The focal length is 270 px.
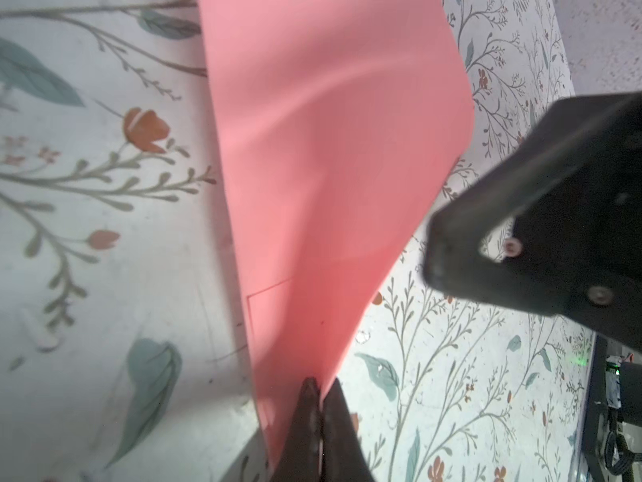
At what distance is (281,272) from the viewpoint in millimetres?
96

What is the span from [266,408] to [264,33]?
0.122 meters

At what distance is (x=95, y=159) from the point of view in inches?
2.76

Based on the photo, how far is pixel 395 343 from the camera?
0.421 feet

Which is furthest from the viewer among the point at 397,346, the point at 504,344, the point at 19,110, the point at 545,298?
the point at 504,344

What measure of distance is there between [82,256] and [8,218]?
0.015 m

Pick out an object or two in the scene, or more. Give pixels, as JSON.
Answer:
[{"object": "paper", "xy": [335, 166]}]

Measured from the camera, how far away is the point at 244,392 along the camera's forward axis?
87 mm

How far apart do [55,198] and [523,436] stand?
28.9 centimetres

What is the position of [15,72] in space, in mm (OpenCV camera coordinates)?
(-72, -37, 63)

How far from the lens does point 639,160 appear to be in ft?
0.257

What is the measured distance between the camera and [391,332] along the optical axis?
0.418ft

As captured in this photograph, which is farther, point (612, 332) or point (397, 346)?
point (397, 346)

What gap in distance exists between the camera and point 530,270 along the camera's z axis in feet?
0.301

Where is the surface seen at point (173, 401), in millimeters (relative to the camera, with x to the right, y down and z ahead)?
(-41, 42, 76)

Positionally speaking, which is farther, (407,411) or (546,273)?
(407,411)

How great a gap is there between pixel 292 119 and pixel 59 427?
4.07 inches

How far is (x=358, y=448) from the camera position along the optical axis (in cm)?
6.4
